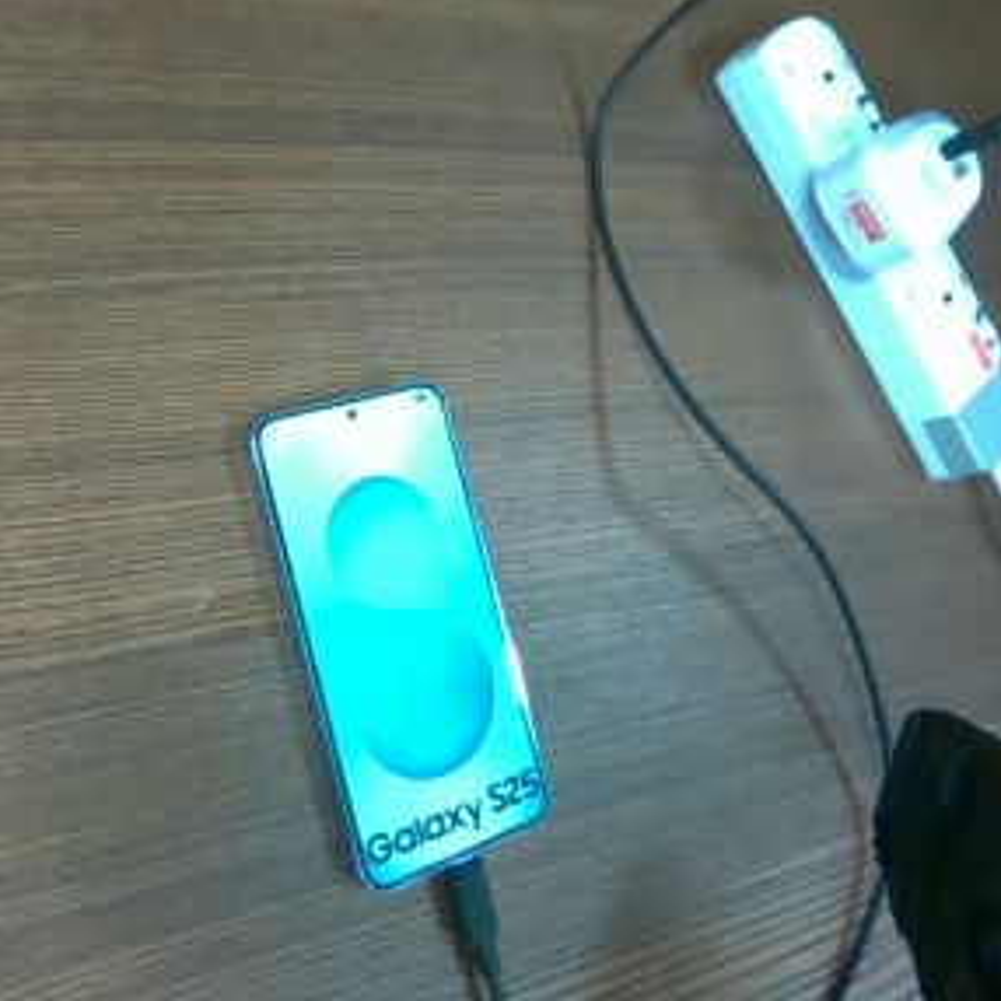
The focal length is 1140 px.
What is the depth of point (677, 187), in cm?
46.0
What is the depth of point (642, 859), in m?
0.39
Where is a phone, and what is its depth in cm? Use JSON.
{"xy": [376, 526], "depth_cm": 35.9}
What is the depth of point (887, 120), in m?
0.53
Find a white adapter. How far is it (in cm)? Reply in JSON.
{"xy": [880, 197], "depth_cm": 43.7}
